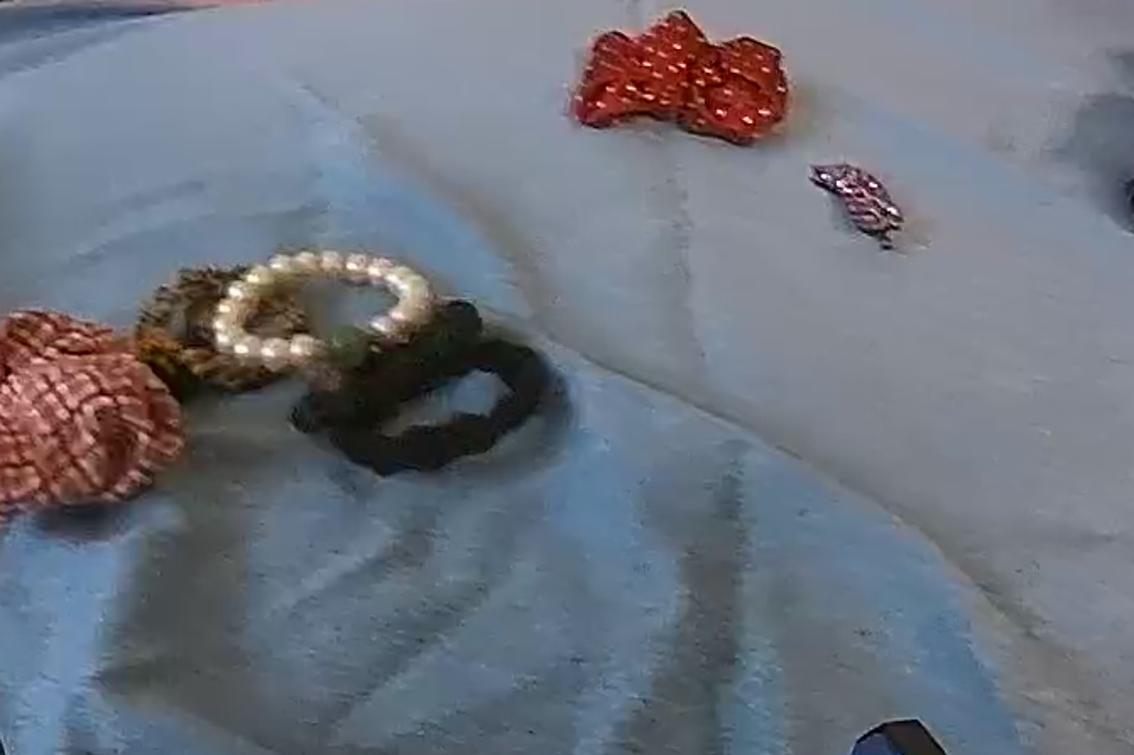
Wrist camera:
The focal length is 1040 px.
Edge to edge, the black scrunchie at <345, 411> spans 59 mm.
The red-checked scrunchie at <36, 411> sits 249 mm from the camera.
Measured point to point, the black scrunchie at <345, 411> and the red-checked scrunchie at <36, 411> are 82 mm apart.
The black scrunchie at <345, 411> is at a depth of 278 mm.
